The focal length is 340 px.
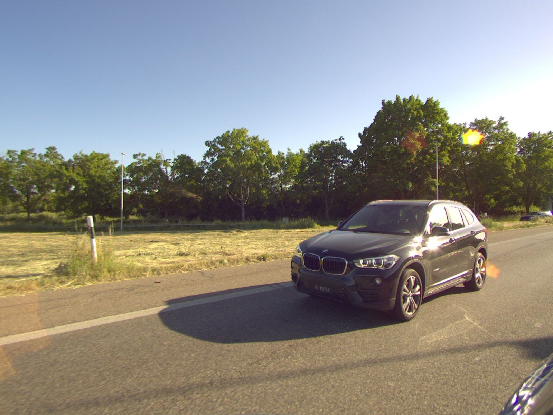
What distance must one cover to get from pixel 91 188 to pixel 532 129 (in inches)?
2595

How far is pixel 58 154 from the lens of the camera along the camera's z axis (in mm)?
54028

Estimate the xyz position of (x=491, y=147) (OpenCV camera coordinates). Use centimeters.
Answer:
(3021, -807, 4927)

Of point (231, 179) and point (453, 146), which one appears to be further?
point (231, 179)

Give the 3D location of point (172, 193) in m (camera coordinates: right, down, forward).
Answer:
(-14.22, -1.87, 46.14)

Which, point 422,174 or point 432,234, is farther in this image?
point 422,174

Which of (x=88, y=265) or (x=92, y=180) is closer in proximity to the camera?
(x=88, y=265)

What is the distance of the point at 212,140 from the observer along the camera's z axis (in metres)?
46.8

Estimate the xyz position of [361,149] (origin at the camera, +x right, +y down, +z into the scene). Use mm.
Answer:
(11788, -7843, 48301)

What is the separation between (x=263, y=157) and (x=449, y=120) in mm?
26495

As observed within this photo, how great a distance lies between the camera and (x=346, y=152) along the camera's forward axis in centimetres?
4575

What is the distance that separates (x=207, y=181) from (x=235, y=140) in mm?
6752

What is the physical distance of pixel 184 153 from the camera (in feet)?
173

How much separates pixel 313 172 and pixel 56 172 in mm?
35475

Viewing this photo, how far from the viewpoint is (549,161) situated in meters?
52.0

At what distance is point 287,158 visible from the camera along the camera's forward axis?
2167 inches

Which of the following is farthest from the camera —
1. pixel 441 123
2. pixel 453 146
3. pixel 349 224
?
pixel 441 123

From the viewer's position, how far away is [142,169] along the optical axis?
45.3 m

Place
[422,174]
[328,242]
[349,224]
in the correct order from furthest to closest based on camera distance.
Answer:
[422,174]
[349,224]
[328,242]

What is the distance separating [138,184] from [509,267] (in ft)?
170

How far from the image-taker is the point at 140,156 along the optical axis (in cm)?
4613

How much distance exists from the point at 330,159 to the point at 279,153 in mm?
12586

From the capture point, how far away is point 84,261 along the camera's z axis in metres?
6.95
